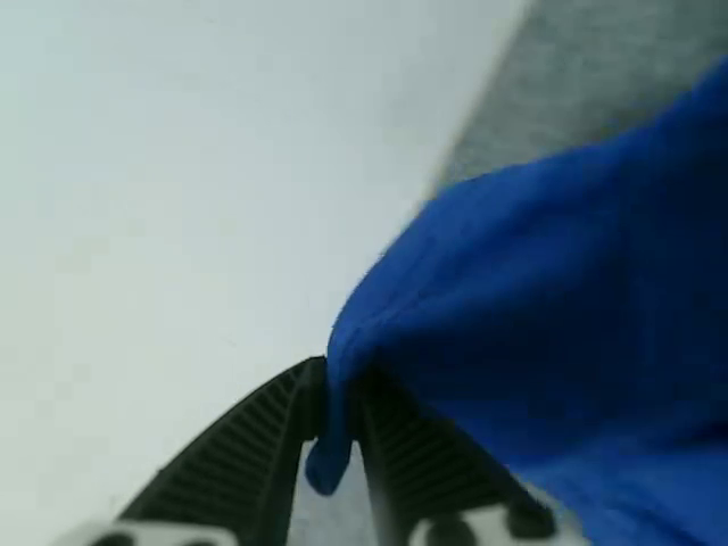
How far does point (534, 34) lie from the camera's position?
0.292 metres

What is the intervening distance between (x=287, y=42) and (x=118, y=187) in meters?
0.118

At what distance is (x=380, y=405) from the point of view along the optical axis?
11.3 centimetres

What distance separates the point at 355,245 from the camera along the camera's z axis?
348 millimetres

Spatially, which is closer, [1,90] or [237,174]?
[1,90]

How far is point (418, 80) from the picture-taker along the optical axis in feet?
1.001

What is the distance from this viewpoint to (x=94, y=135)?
0.858ft

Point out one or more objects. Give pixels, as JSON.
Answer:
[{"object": "blue shirt", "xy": [547, 307]}]

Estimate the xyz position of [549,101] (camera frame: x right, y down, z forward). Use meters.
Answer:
(0.101, -0.093, 0.278)

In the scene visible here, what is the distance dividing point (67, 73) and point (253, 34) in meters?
0.090

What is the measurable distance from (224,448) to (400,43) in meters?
0.257

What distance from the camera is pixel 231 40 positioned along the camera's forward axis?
10.25 inches

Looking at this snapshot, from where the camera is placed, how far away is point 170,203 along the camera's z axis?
0.958 ft

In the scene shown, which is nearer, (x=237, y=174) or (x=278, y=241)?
(x=237, y=174)

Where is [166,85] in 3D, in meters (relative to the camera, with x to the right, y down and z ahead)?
(-0.099, -0.095, 0.261)

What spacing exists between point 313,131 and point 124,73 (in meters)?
0.101

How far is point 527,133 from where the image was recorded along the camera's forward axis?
287 mm

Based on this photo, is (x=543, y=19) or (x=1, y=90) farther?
(x=543, y=19)
